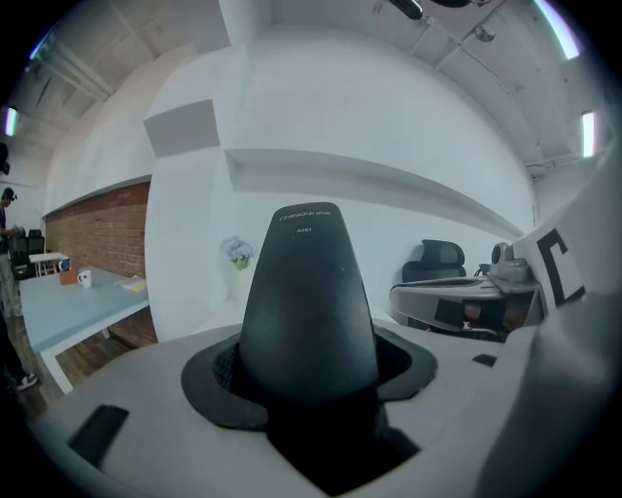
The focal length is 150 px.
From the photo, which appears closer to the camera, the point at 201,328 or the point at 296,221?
the point at 296,221

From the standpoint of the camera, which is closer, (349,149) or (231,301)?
(349,149)

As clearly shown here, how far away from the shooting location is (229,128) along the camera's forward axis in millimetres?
504

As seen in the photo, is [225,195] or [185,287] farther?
[225,195]

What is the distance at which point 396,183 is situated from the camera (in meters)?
0.769

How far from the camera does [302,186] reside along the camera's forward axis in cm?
71.9

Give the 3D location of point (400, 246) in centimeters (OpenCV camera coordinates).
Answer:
(53.3, -1.2, 79.7)

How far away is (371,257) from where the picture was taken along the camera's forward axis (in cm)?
78.0

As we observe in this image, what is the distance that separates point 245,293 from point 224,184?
0.511m

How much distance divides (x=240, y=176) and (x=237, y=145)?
0.599ft

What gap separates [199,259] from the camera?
0.510m

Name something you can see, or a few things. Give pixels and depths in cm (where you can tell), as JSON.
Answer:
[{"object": "black office chair", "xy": [435, 261], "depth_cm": 73.8}, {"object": "pale blue table", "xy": [67, 301]}, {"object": "white table", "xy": [215, 313], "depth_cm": 53.2}]

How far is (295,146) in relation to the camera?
1.805ft

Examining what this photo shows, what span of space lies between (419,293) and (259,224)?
0.714 meters

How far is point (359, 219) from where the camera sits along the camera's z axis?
2.493 feet

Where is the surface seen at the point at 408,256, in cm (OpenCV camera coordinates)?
(59.8, 4.8, 80.8)

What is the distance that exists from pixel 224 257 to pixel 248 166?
482 mm

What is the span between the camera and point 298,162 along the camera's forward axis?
0.664m
